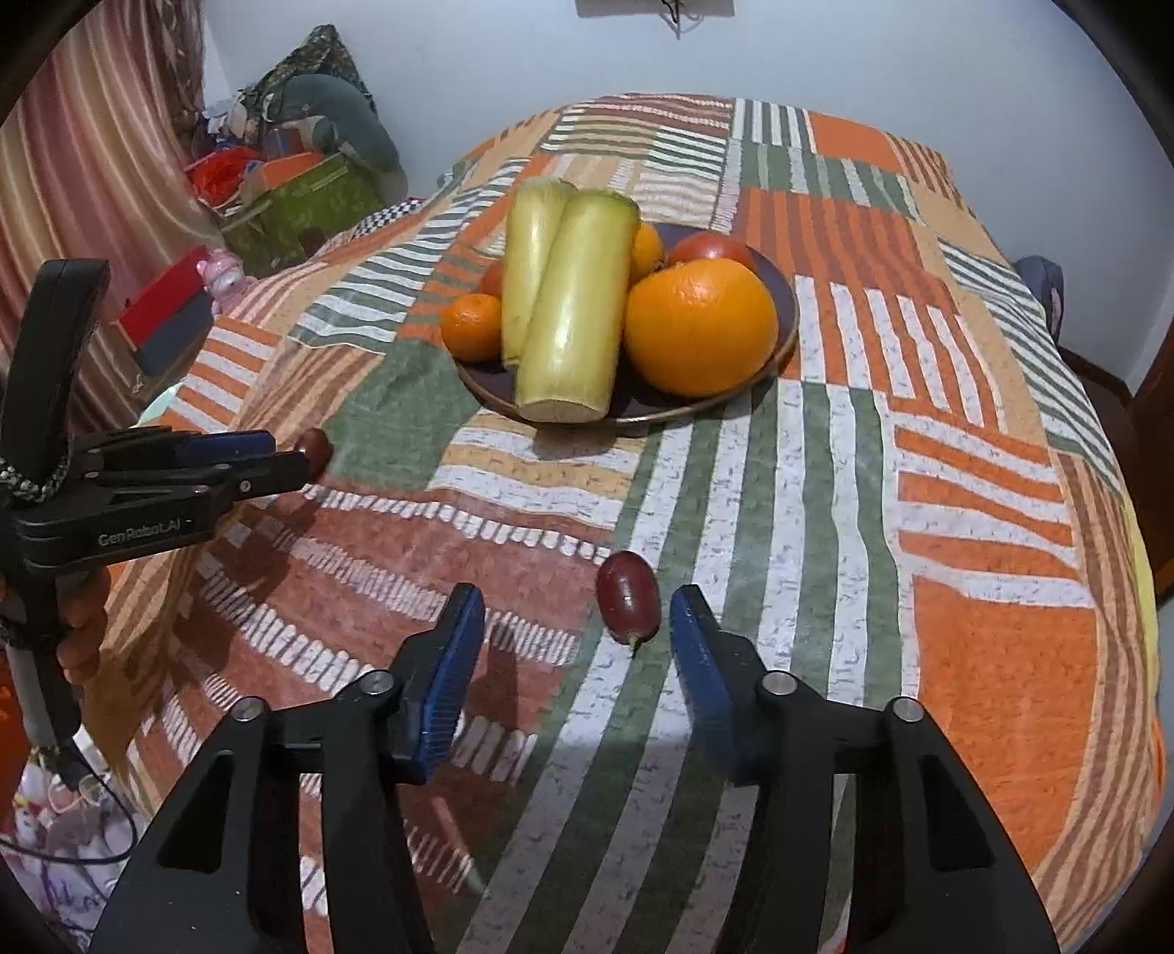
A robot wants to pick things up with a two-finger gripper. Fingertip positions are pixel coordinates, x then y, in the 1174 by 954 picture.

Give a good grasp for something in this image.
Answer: [[564, 611], [693, 587]]

